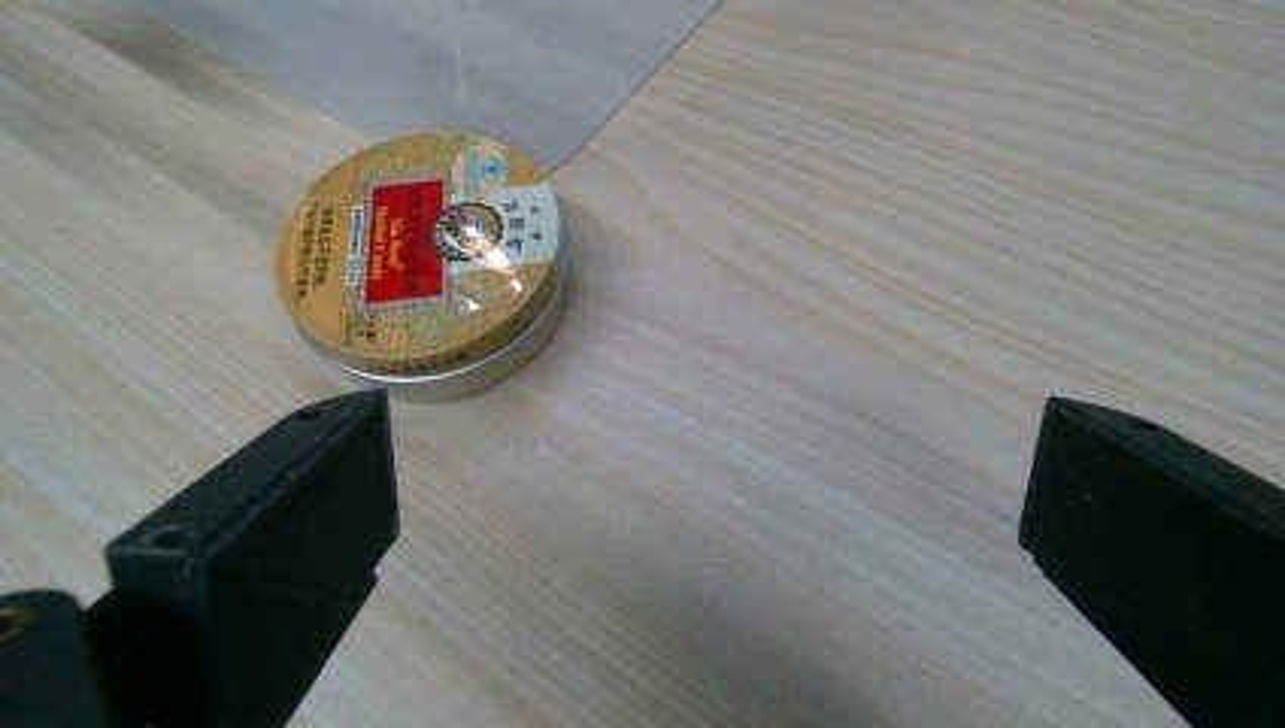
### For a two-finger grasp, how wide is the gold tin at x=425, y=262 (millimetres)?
About 69 mm across.

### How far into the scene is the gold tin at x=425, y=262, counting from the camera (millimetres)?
The depth is 157 mm.

